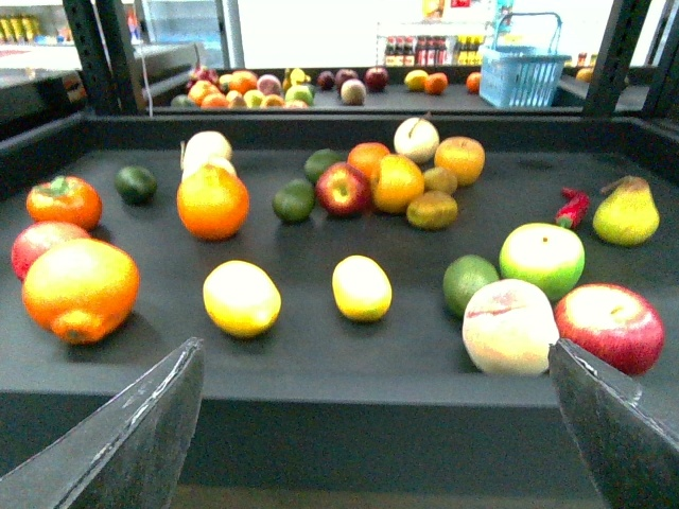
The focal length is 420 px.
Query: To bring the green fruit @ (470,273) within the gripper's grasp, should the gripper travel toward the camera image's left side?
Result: no
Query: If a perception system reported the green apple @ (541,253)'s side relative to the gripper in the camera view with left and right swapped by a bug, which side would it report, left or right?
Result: left
